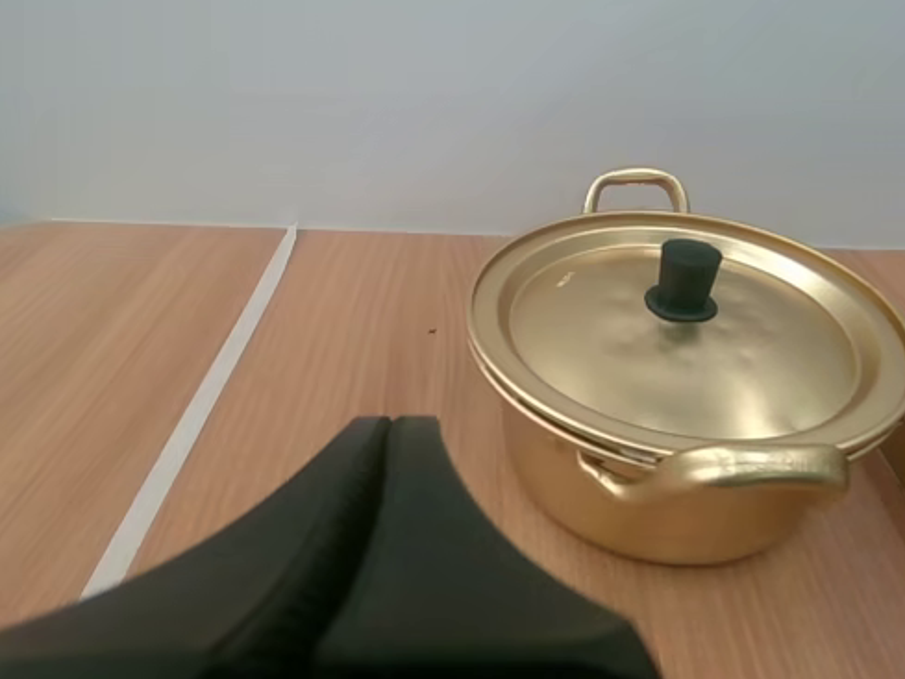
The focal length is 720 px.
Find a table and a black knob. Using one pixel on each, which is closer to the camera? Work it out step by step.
Table: at (43, 387), depth ~ 35.5 cm
Black knob: at (683, 276), depth ~ 26.9 cm
Compare the depths: 26.9 < 35.5
Answer: black knob
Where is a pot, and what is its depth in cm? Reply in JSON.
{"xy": [689, 481], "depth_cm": 19.6}
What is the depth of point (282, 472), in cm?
30.8
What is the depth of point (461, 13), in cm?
42.7
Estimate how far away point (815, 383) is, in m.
0.252
